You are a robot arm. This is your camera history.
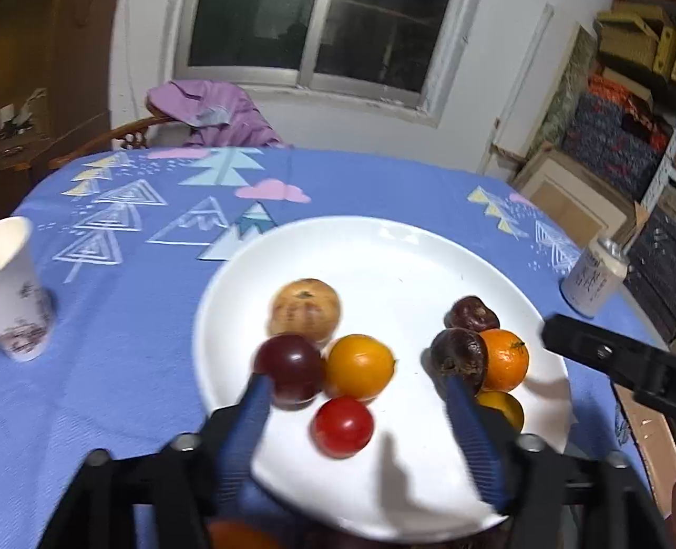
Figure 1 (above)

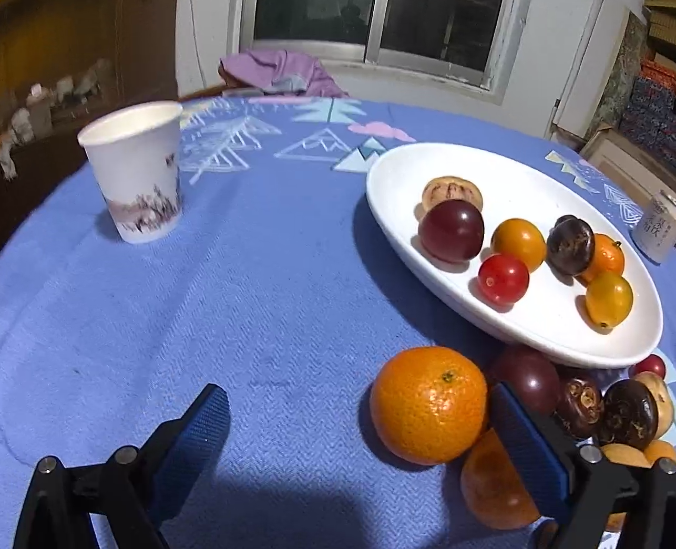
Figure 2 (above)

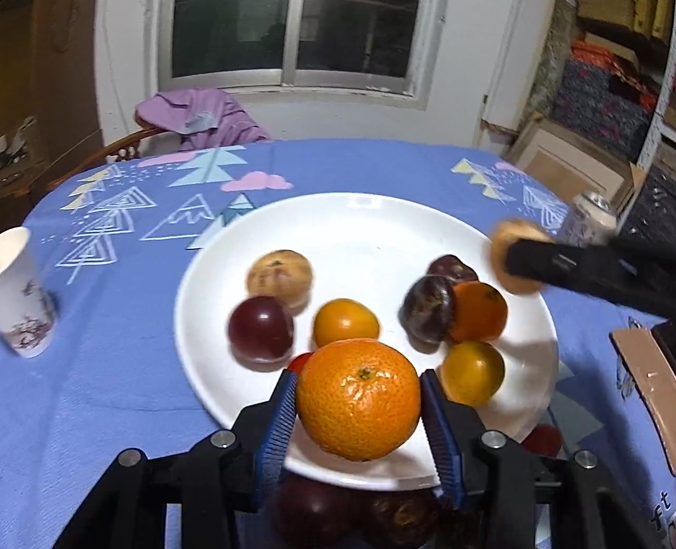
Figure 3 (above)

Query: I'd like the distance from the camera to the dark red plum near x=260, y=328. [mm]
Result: ~163 mm
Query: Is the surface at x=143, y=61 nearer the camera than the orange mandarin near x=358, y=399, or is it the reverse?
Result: the orange mandarin near x=358, y=399
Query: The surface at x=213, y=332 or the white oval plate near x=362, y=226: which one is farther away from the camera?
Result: the white oval plate near x=362, y=226
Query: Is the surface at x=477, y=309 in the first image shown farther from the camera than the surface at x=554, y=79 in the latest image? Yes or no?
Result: no
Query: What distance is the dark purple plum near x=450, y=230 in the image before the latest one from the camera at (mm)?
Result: ~172 mm
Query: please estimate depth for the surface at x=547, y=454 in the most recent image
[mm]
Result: ~133 mm
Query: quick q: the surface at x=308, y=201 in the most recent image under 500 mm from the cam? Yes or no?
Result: yes
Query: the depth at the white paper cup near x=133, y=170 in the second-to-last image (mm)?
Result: ~159 mm
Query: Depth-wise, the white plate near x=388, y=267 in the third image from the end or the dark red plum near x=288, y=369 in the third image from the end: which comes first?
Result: the dark red plum
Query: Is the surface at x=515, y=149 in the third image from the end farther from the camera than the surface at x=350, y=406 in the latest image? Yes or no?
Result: yes
